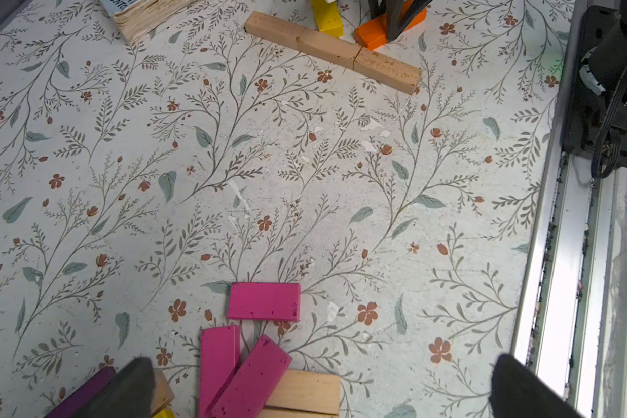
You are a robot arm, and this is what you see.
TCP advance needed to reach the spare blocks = 15cm
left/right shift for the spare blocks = Left by 5cm
